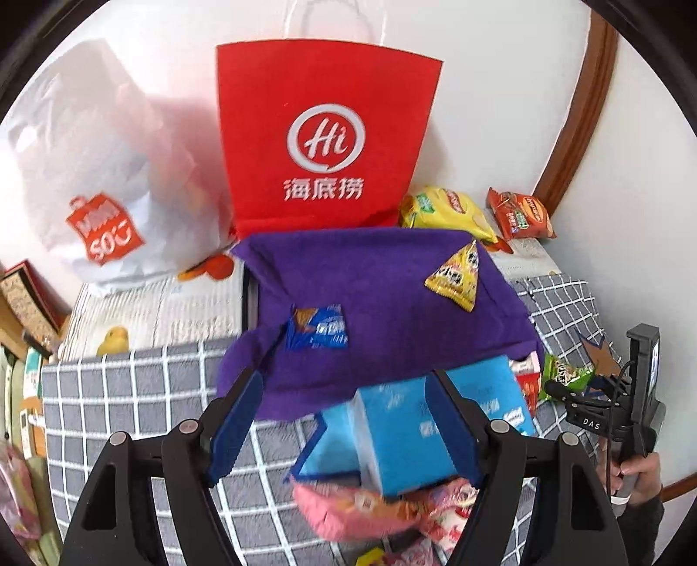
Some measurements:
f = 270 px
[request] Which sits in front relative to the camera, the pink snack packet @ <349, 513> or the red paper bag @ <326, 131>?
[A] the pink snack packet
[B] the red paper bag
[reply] [A]
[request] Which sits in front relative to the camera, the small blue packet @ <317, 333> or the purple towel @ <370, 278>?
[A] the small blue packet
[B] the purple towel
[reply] [A]
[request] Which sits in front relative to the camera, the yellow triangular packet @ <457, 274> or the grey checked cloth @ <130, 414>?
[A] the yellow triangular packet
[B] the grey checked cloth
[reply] [B]
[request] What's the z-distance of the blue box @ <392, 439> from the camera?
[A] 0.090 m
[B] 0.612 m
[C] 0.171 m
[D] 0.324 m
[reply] [C]
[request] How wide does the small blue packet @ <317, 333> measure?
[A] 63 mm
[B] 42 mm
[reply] [B]
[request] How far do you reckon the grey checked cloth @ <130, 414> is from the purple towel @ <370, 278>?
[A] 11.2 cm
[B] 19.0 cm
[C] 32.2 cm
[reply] [C]
